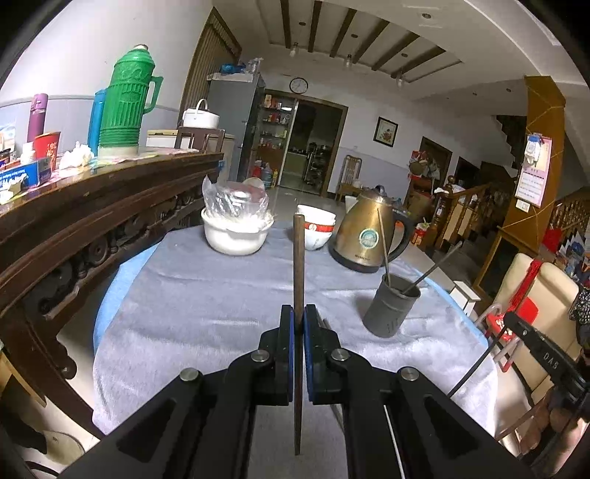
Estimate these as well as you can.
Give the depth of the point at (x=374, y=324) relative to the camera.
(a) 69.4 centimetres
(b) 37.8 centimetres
(b)
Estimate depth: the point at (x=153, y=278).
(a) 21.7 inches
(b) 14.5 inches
(b)
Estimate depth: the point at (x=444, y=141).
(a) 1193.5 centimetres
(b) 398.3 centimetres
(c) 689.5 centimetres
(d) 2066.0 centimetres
(b)
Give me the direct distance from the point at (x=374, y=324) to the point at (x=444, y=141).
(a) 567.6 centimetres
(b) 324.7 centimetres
(a)
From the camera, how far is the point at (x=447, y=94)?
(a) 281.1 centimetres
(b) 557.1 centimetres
(a)
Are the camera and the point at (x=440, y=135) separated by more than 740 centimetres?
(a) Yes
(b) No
(b)
